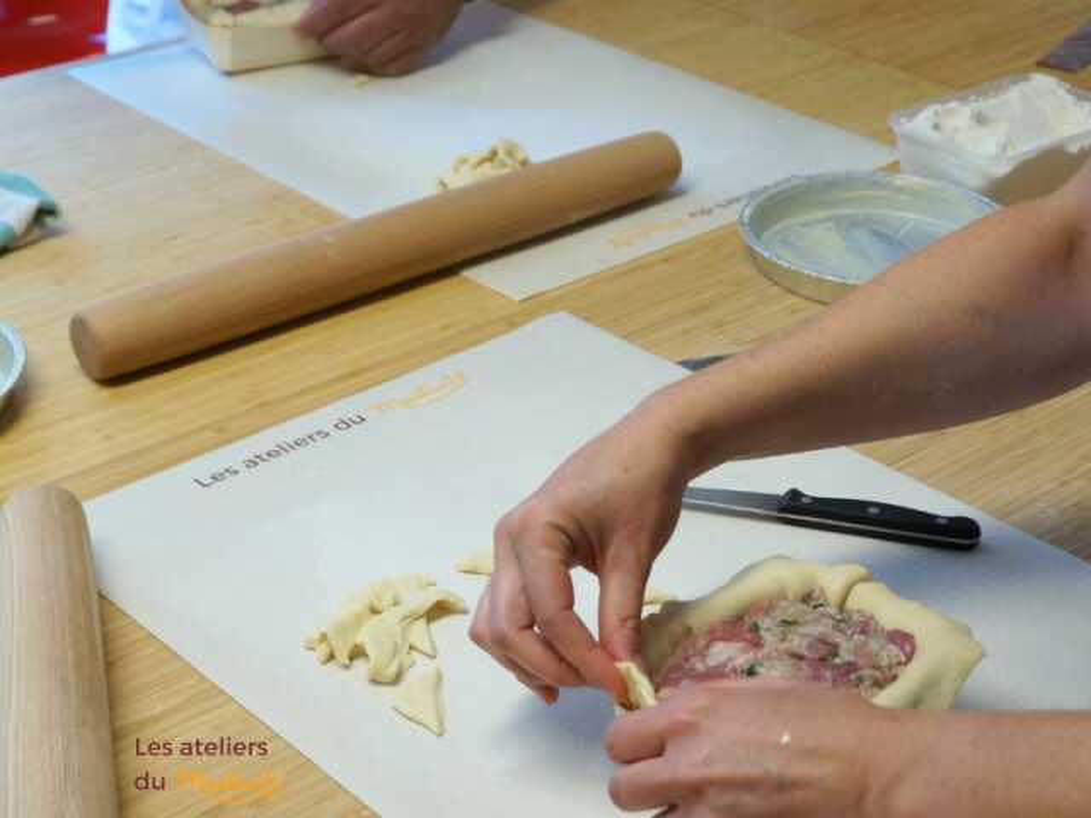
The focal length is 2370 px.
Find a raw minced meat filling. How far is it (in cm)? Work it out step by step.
Location: (795, 648)
Opposite edges: (669, 658), (914, 645)
Size in the image = √((914 − 669)² + (658 − 645)²) = 245 px
Actual size ≈ 12.6 cm
Distance = focal length × actual size ÷ size in the image = 2370 × 12.6 ÷ 245 = 121.9 cm
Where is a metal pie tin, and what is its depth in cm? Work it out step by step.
Location: (848, 225)
Opposite edges: (749, 246), (991, 201)
Size in the image = √((991 − 749)² + (246 − 201)²) = 246 px
Actual size ≈ 17.7 cm
Distance = focal length × actual size ÷ size in the image = 2370 × 17.7 ÷ 246 = 170.5 cm
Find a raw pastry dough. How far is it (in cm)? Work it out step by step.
Location: (841, 592)
Opposite edges: (650, 616), (981, 646)
Size in the image = √((981 − 650)² + (646 − 616)²) = 332 px
Actual size ≈ 17.3 cm
Distance = focal length × actual size ÷ size in the image = 2370 × 17.3 ÷ 332 = 123.5 cm
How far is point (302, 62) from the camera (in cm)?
203.0
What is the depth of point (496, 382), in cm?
151.5
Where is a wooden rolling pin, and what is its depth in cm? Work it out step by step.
Location: (367, 256)
Opposite edges: (75, 348), (679, 154)
Size in the image = √((679 − 75)² + (348 − 154)²) = 634 px
Actual size ≈ 42.7 cm
Distance = focal length × actual size ÷ size in the image = 2370 × 42.7 ÷ 634 = 159.6 cm
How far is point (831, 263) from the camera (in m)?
1.657
